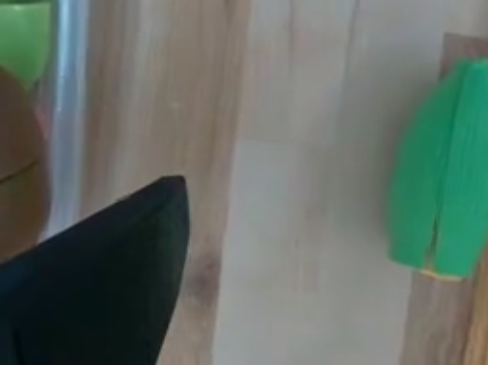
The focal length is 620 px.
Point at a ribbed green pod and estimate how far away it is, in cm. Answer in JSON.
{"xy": [456, 146], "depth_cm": 24.0}
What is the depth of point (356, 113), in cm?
27.0
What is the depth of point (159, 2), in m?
0.246
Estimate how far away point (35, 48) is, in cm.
19.7
